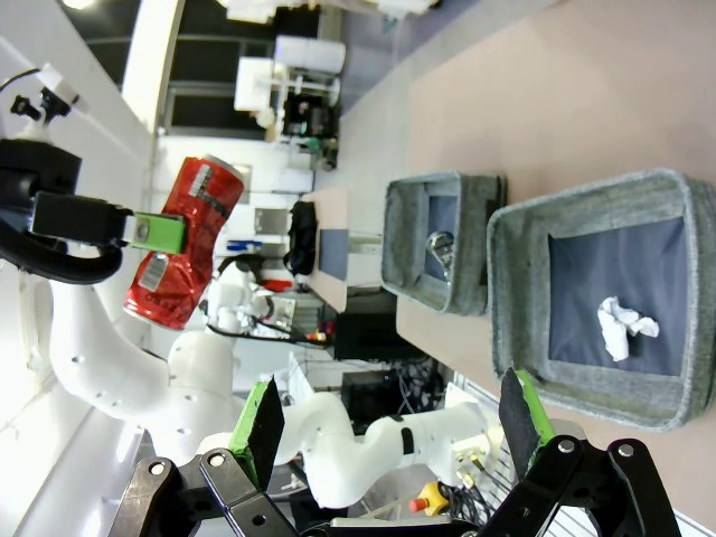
Q1. Which one is farther, camera-wise: the spot at pixel [370, 163] or the spot at pixel [647, 437]?
A1. The spot at pixel [370, 163]

Q2. How far is the spot at pixel [484, 99] away from the spot at pixel [96, 264], in cm?
A2. 63.1 centimetres

Q3. the depth at the spot at pixel [304, 111], in cm?
A3. 500.4 centimetres

Q4. quick q: the spot at pixel [557, 349] under 31 centimetres from the cam?
A4. No

